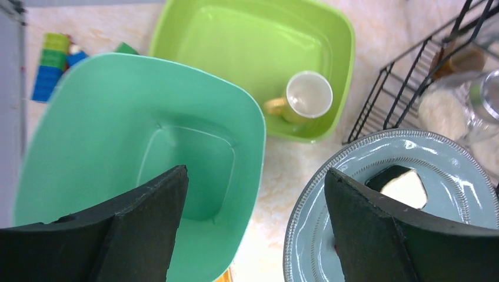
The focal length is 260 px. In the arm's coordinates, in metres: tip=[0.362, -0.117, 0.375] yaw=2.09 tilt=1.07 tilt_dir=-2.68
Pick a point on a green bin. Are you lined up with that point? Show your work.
Green bin: at (117, 117)
Where the gripper would land if it went straight down: (233, 186)
Error right in the picture ≈ -0.168 m
Error up in the picture ≈ 0.090 m
Picture right, in the arm's axes = (cos(yaw), sin(yaw)) = (cos(2.09), sin(2.09)) = (-0.496, 0.868)
Picture up, in the arm's axes = (-sin(yaw), cos(yaw)) = (-0.868, -0.496)
Move = error right × picture right + error up × picture up = -0.168 × (-0.496, 0.868) + 0.090 × (-0.868, -0.496) = (0.005, -0.190) m
Target = tip + move = (0.362, -0.117) + (0.005, -0.190) = (0.367, -0.307) m
Distance to move = √(0.005² + (-0.190)²) = 0.190 m
Lined up (within 0.02 m)? 0.190 ≥ 0.02, so no
